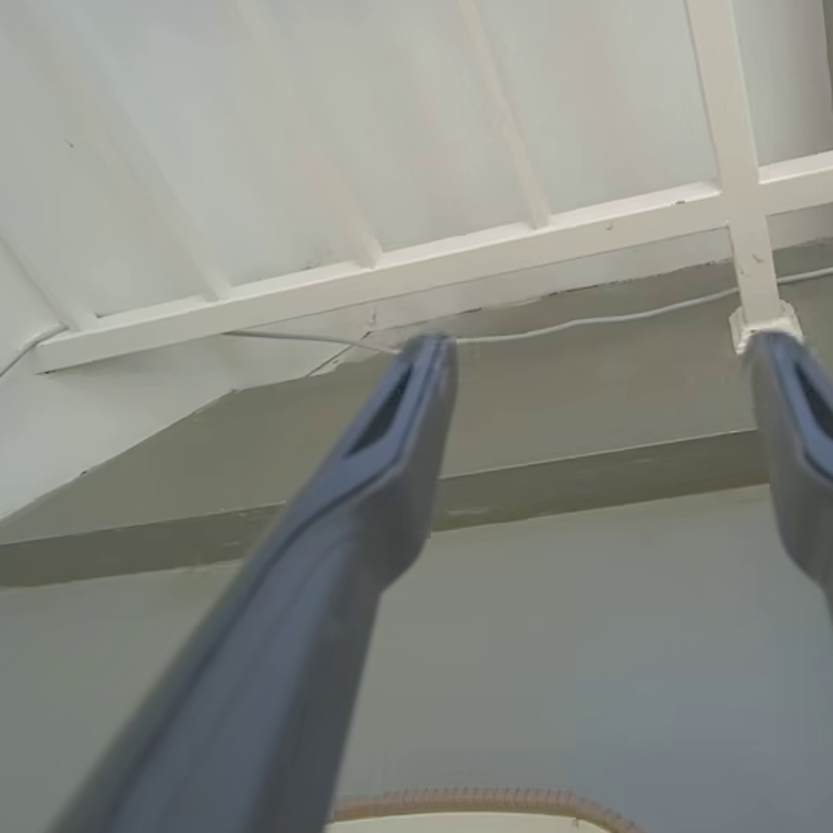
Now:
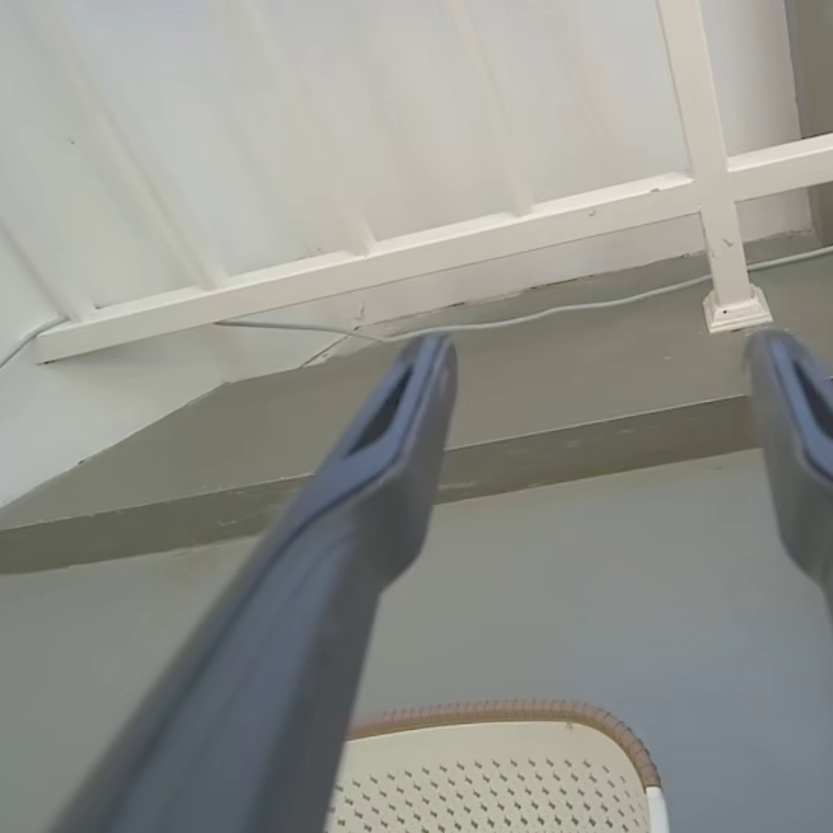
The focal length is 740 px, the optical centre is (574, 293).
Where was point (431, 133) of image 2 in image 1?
[445, 136]
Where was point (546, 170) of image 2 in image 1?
[565, 175]
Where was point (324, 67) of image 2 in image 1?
[333, 66]
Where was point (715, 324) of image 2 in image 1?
[743, 346]
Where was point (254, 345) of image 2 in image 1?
[262, 353]
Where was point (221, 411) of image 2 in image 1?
[227, 423]
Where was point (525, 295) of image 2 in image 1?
[542, 306]
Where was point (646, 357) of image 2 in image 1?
[668, 380]
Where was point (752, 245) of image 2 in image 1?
[781, 255]
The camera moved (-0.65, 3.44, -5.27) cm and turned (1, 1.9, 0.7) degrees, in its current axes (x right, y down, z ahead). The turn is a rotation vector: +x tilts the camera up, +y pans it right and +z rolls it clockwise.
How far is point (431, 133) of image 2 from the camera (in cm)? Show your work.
Match in image 1: (445, 136)
Lens distortion: small
Without the rotation = (445, 136) rotated by (-1, -1.9, -0.7) degrees = (418, 150)
Disparity in y = 150 - 133 = 17 px
Pixels from centre = 150 - 293 = -143 px
Depth = (focal length · move down - pixels from centre · move ahead) / disparity = (740 · 3.44 - (-143) · (-5.27)) / 17 = (2545.6 - 753.61) / 17 = 1791.99 / 17 = 105.4 cm
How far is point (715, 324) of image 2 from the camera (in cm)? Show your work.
Match in image 1: (743, 346)
Lens distortion: small
Without the rotation = (743, 346) rotated by (-1, -1.9, -0.7) degrees = (718, 357)
Disparity in y = 357 - 324 = 33 px
Pixels from centre = 357 - 293 = 64 px
Depth = (focal length · move down - pixels from centre · move ahead) / disparity = (740 · 3.44 - 64 · (-5.27)) / 33 = (2545.6 - (-337.28)) / 33 = 2882.88 / 33 = 87.4 cm
